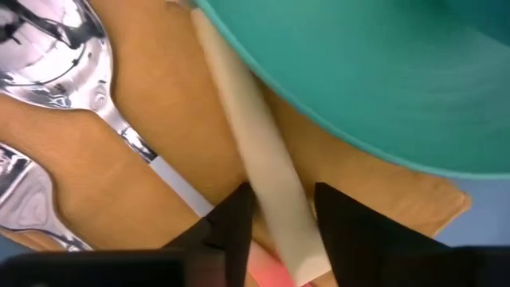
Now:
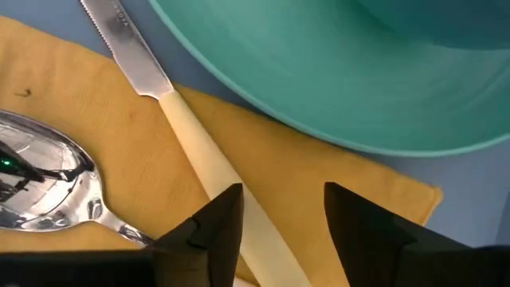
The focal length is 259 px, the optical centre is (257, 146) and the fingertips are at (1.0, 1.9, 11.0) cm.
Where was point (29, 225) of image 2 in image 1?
[19, 90]
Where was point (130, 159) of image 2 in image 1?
[152, 54]
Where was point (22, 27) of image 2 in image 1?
out of view
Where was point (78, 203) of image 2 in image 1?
[82, 82]
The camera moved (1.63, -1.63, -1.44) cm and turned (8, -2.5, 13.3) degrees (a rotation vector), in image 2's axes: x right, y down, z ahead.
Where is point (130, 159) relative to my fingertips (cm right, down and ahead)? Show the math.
Same point in image 1: (152, 54)
Lens distortion: small
With the camera's turn undone = (152, 54) rotated by (-8, 2.5, -13.3) degrees = (155, 118)
Shift in y = 118 − 159 = -41 px
Pixels from centre = 118 − 146 = -28 px
Depth = (focal length × move down − pixels from centre × move ahead) ÷ shift = (259 × (-1.63) − (-28) × (-1.44)) ÷ (-41) = (-422.17 − 40.32) ÷ (-41) = -462.49 ÷ (-41) = 11.3 cm
Right of the camera = (x − centre x) × depth ÷ focal length = (130 − 257) × 11.3 ÷ 259 = -5.5 cm
Down from the camera = (y − centre y) × depth ÷ focal length = (159 − 146) × 11.3 ÷ 259 = 0.6 cm
Offset = (right, down, depth) − fingertips = (-5.5, 0.6, 11.3) − (1.0, 1.9, 11.0) = (-6.5, -1.3, 0.3) cm
Between the fingers? no
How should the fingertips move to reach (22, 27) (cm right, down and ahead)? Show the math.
Same point in image 1: out of view, so can't triangulate
Depth ≈ 10.7 cm
Right of the camera = (x − centre x) × depth ÷ focal length = (22 − 257) × 10.7 ÷ 259 = -9.7 cm
Down from the camera = (y − centre y) × depth ÷ focal length = (27 − 146) × 10.7 ÷ 259 = -4.9 cm
Offset = (right, down, depth) − fingertips = (-9.7, -4.9, 10.7) − (1.0, 1.9, 11.0) = (-10.7, -6.8, -0.3) cm
Between the fingers? no
